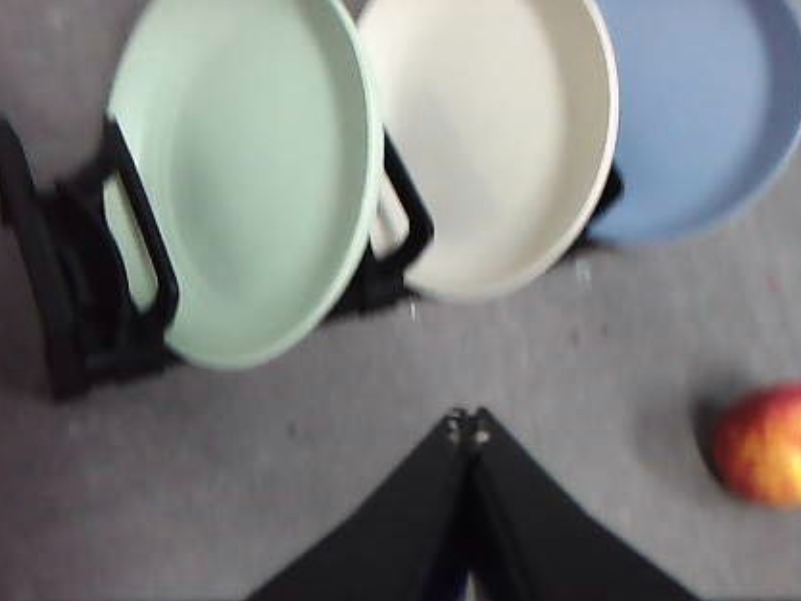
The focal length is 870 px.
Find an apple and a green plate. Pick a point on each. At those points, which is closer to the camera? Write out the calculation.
Apple: pixel (784, 448), depth ≈ 50.2 cm
Green plate: pixel (242, 108), depth ≈ 43.8 cm
Comparison: 43.8 < 50.2
Closer to the camera: green plate
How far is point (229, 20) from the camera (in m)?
0.435
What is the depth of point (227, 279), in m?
0.440
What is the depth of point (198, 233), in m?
0.457
